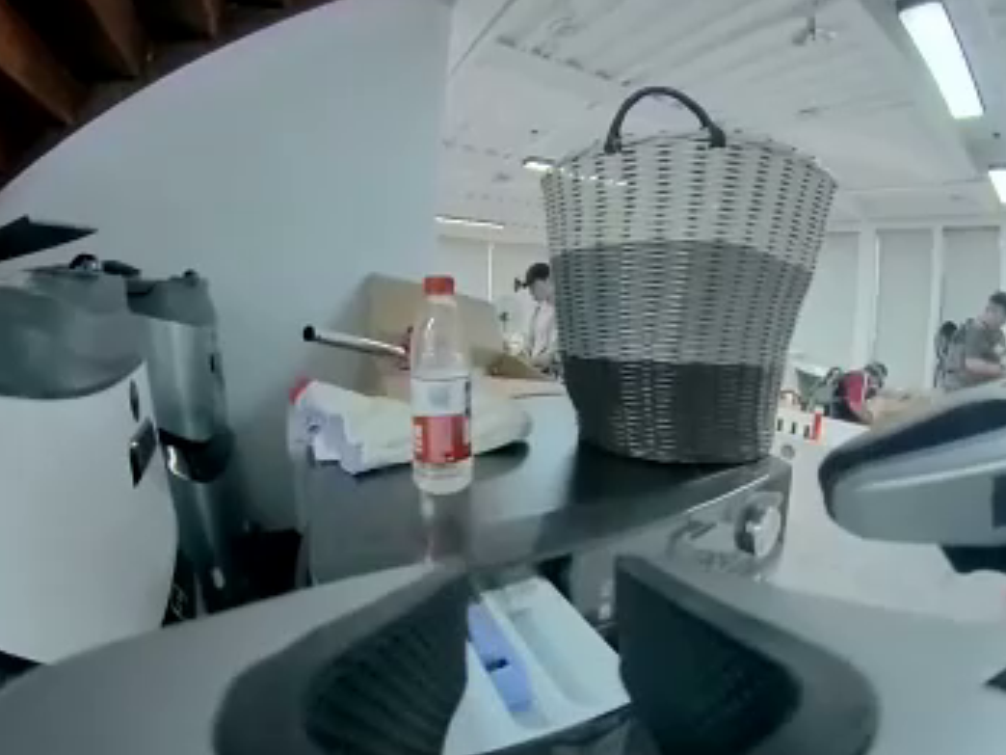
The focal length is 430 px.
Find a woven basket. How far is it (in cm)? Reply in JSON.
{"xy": [683, 241], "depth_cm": 49.9}
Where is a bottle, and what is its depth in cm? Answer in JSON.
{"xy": [437, 354], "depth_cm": 42.5}
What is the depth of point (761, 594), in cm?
8.0
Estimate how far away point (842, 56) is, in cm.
192.7
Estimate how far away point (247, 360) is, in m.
1.39
